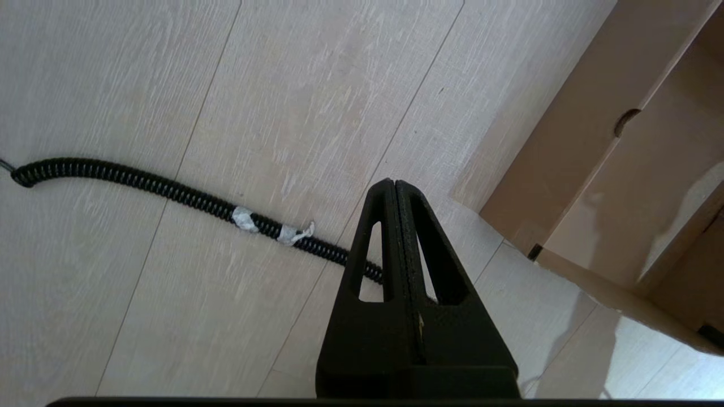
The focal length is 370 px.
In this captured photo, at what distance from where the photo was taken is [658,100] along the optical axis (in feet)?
1.430

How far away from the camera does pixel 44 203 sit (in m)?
0.411

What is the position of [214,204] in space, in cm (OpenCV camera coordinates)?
(-17.1, -0.6, 42.9)

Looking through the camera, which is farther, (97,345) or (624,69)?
(97,345)

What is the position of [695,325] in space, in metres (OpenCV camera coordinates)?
(0.446, 0.155, 0.472)

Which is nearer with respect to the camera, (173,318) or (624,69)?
(624,69)

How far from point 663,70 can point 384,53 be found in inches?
10.13

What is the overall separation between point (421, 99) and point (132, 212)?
362 millimetres

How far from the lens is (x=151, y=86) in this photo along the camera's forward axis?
0.384 metres

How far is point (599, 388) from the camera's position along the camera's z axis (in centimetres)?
58.5

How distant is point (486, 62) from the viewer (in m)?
0.409

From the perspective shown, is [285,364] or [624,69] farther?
[285,364]

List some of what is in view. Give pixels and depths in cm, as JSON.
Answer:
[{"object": "shoebox wall", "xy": [571, 130], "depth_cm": 38.5}]

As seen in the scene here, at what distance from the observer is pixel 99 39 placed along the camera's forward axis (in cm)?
36.7

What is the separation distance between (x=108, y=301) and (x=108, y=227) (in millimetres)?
105

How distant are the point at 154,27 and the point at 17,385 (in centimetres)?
50.0

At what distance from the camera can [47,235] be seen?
0.423 metres

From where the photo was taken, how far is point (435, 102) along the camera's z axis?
0.418 meters
